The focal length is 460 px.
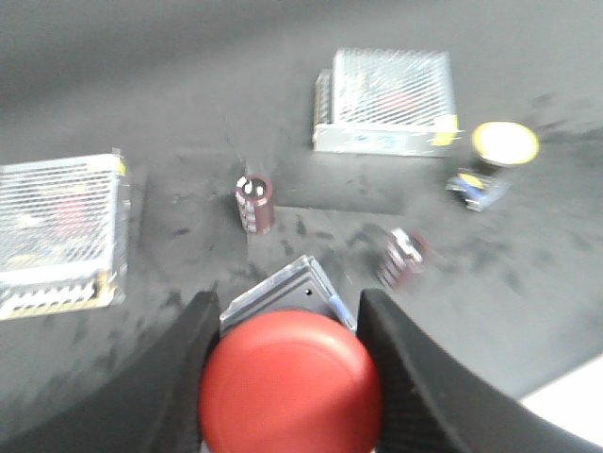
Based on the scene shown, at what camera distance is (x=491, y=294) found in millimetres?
381

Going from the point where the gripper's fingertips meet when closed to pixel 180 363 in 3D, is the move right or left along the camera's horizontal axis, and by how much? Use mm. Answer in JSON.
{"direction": "left", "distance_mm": 20}

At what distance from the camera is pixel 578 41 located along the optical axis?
1.826 ft

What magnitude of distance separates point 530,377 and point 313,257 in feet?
0.608

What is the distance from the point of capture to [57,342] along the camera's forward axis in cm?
36.2

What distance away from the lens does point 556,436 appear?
63mm

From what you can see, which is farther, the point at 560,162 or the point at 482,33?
the point at 482,33

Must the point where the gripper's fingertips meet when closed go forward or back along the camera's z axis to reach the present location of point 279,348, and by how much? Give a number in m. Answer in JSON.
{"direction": "back", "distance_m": 0.026}

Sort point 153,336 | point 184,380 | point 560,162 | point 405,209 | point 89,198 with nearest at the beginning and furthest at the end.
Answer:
point 184,380 < point 153,336 < point 89,198 < point 405,209 < point 560,162

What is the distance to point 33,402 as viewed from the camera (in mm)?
338

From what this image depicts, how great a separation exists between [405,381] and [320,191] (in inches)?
14.17

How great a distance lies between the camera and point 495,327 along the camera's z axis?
1.199 ft

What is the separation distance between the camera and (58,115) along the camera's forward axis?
0.497 metres

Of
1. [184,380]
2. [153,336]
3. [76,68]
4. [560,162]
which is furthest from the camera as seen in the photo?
[76,68]

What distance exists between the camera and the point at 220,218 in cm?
42.3

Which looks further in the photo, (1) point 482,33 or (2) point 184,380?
(1) point 482,33

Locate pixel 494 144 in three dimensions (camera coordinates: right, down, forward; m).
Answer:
(0.161, -0.048, 0.370)

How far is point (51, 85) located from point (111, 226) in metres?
0.244

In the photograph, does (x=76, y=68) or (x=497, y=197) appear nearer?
(x=497, y=197)

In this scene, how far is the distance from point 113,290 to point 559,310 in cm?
35.7

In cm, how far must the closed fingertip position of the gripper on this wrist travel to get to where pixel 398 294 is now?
27.8

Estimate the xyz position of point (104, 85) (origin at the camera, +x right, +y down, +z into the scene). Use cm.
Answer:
(-20.7, -13.4, 52.2)

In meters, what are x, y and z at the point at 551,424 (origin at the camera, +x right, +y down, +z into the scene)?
(0.037, 0.031, 0.067)

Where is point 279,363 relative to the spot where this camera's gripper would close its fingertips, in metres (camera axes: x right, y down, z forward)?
(-0.003, 0.001, -0.027)

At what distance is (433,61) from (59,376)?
43.9cm

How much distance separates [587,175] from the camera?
1.467ft

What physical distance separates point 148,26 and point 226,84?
0.476ft
